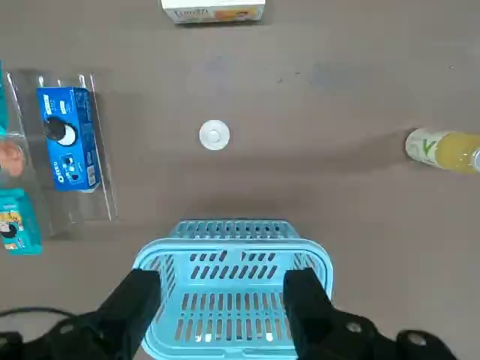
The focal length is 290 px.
Give me the width of the metal lid, please. Report lengths in centimeters. Digits only.

6.0

